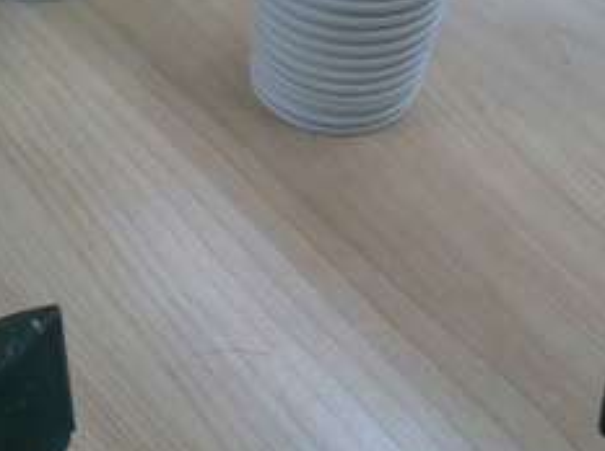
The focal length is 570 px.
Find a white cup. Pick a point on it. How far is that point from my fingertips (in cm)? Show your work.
Where the fingertips would meet: pixel (329, 325), depth ≈ 11.2 cm
White cup: pixel (344, 34), depth ≈ 18.9 cm
Forward = object depth - fingertip depth = 18.9 - 11.2 = 7.7 cm
Right of the fingertips ≈ 1.1 cm
Down from the fingertips ≈ -9.3 cm
Total distance = √(forward² + right² + down²) = √(7.7² + 1.1² + (-9.3)²) = 12.1 cm
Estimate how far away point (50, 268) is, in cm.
18.7
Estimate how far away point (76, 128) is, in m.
0.221
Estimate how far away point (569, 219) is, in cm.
20.9
